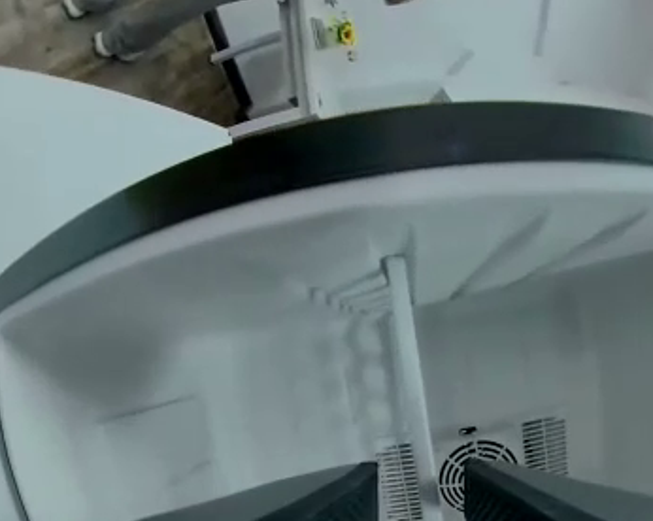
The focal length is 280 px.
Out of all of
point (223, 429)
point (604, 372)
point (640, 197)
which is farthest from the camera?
point (223, 429)

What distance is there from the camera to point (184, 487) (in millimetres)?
199

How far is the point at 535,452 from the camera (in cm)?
17.9

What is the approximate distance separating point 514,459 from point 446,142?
27.3 cm

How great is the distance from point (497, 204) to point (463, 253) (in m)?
0.043

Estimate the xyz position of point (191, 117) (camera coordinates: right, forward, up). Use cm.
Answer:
(-20.6, 42.9, 21.2)

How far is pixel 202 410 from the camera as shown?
0.252m

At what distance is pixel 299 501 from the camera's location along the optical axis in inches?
2.53

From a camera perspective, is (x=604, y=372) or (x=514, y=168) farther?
(x=604, y=372)

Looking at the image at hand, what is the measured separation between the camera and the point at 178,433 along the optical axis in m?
0.221

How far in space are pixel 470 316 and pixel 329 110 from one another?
153.0cm

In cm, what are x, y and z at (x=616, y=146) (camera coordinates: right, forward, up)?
(7.2, 5.1, 3.7)

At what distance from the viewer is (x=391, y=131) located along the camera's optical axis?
0.225 feet

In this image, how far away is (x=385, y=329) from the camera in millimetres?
256

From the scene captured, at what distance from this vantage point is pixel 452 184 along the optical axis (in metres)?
0.062

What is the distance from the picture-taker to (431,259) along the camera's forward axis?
0.107m

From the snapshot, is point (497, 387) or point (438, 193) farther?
point (497, 387)

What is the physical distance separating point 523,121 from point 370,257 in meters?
0.066

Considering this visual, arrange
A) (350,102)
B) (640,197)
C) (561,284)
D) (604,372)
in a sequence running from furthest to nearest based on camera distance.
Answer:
(350,102), (561,284), (604,372), (640,197)

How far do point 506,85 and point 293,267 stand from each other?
7.585ft

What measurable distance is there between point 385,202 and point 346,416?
239mm

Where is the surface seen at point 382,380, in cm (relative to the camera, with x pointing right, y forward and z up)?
(4.7, 24.5, -11.0)

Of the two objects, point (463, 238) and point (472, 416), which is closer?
point (463, 238)
